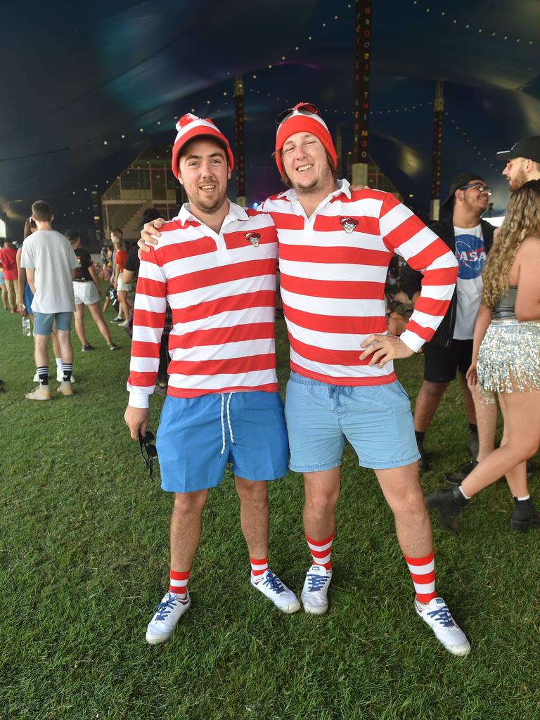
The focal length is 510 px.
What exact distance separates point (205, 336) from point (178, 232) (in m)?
0.42

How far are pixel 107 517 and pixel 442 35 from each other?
1426 centimetres

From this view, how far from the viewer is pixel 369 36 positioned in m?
9.95

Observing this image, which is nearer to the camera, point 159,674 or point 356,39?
point 159,674

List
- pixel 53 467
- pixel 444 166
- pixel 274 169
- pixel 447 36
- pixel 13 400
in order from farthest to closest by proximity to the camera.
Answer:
pixel 274 169, pixel 444 166, pixel 447 36, pixel 13 400, pixel 53 467

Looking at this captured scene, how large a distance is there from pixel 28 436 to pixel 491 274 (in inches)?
152

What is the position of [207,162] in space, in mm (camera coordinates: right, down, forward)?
(-245, -770, 1988)

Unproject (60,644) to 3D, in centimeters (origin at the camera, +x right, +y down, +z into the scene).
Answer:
(-87, 118, 212)

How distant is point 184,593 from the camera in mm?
2270

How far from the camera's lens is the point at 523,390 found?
2.54 metres

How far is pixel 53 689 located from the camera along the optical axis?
6.29 feet

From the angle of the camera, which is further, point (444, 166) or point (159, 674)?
point (444, 166)

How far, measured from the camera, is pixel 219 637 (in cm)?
214

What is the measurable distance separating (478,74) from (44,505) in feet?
53.0

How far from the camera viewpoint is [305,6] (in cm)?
1187

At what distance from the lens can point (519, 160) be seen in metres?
2.79

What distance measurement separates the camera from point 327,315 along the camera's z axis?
199cm

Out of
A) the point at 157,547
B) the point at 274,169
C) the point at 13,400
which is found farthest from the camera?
the point at 274,169

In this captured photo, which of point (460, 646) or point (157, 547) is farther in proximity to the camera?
point (157, 547)

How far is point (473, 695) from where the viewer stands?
1.84 metres

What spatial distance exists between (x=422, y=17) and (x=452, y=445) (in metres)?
12.2

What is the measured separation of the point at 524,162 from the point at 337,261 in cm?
157

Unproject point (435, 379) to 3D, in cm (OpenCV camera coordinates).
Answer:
(113, 13, 350)
